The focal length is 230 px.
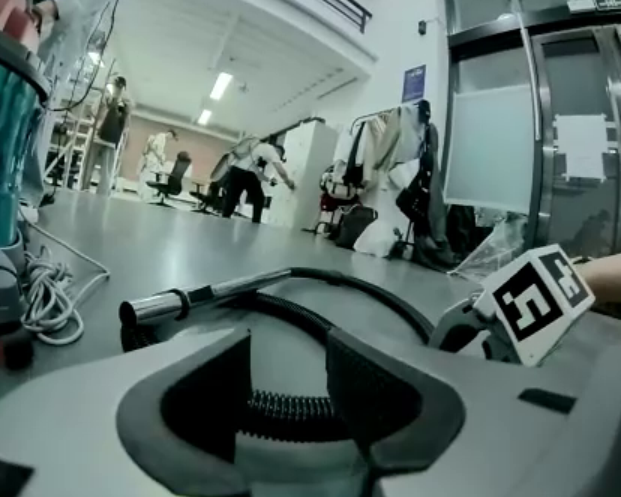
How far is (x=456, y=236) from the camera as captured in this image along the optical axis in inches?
90.91

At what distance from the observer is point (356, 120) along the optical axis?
8.527ft

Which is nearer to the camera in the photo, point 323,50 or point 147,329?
point 147,329

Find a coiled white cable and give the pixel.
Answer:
(47,290)

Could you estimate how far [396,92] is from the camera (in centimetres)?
225.9

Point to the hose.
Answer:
(294,407)

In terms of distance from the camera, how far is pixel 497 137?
1726 millimetres

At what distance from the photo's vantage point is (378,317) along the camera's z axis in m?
0.571

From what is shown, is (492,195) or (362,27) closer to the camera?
(492,195)

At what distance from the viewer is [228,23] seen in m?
1.899

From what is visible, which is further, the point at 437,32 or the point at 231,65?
the point at 231,65

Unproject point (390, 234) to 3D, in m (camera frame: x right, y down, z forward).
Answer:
(0.682, -0.107, 1.899)

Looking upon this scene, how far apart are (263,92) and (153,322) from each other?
196.24 inches

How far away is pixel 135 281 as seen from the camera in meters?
0.418

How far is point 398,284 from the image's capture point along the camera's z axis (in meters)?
1.004

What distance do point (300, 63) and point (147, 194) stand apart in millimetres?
3440

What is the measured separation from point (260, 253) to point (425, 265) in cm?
146.7

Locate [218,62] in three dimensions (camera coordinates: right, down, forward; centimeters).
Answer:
(-148.7, -303.4, 283.2)

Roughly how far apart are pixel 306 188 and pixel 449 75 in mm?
2264
